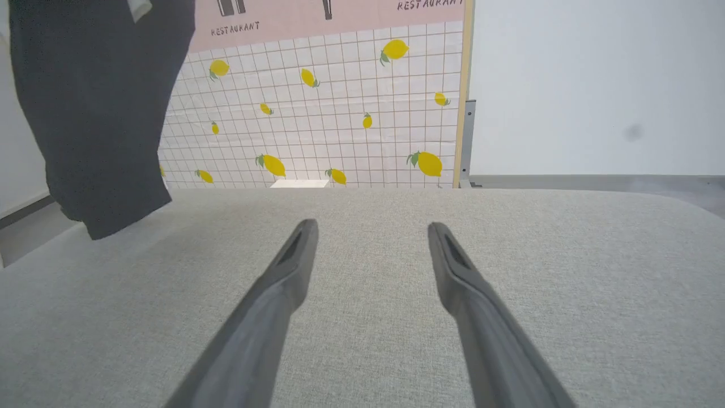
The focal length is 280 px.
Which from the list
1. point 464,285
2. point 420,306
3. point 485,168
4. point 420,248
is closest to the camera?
point 464,285

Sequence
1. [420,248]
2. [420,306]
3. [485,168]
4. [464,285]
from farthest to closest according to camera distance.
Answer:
[485,168], [420,248], [420,306], [464,285]

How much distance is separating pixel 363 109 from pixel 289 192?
512 mm

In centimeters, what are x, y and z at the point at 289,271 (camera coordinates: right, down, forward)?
(-2.2, 2.1, 8.5)

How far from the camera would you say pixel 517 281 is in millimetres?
266

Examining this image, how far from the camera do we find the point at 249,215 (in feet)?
1.41

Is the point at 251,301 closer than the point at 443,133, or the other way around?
the point at 251,301

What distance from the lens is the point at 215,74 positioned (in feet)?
3.08

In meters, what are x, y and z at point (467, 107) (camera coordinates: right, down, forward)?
(0.330, -0.299, 0.885)

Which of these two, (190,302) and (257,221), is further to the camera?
(257,221)

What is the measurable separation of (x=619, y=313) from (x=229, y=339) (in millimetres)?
301

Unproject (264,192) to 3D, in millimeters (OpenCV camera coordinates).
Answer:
(-179, -17, 508)

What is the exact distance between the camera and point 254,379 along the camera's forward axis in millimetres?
61

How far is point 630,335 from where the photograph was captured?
0.21 metres

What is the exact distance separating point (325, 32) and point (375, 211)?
664mm

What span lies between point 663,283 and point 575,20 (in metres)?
0.90

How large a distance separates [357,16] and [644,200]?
2.540ft

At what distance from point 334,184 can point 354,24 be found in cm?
52.6

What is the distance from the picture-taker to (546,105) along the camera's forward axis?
927mm

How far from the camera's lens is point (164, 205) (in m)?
0.49

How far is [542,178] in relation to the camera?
105.9cm

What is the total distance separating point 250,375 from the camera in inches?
2.37

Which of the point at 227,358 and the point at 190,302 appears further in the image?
the point at 190,302
